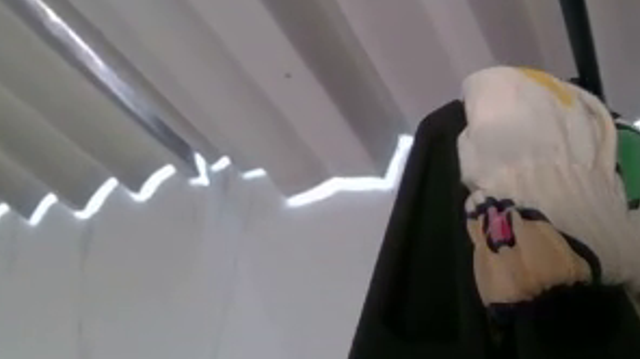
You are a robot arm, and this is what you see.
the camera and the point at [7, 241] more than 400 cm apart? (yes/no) no
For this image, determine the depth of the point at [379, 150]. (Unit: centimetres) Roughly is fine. about 151 cm
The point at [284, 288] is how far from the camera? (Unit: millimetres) about 1509 mm
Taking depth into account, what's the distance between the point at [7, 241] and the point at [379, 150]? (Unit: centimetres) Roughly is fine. about 105 cm
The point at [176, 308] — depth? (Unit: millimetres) about 1606 mm
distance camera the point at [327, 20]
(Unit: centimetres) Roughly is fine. about 127 cm
